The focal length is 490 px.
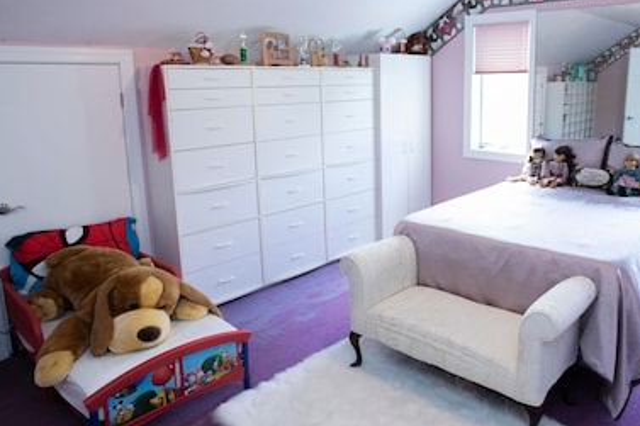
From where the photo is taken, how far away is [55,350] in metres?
2.55

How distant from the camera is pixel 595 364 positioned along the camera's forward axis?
2.25 m

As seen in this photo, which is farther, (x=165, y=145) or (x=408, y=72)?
(x=408, y=72)

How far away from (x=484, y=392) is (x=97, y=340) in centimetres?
191

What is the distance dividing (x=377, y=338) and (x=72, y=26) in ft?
8.56

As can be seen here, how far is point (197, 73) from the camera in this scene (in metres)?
3.42

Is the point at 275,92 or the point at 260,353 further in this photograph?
the point at 275,92

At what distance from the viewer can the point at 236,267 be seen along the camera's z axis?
12.8ft

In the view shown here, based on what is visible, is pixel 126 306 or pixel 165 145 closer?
pixel 126 306

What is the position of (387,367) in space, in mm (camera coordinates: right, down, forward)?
(405, 873, 2895)

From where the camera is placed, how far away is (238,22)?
3.71m

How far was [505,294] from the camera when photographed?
103 inches

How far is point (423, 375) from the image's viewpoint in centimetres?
278

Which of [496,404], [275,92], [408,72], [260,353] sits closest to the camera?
[496,404]

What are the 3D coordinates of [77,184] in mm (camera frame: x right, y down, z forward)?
(-1567, -211, 3540)

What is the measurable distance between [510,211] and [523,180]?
36.6 inches

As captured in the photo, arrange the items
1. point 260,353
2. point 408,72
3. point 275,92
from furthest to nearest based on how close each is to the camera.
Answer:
point 408,72
point 275,92
point 260,353

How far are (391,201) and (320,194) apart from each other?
2.95 feet

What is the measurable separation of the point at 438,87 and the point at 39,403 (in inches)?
160

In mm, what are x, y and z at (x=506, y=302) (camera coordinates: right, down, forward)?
(1021, 486, 2621)

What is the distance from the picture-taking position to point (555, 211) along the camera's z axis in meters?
3.09

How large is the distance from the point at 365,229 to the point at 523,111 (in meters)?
1.89

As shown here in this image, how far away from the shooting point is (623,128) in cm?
363
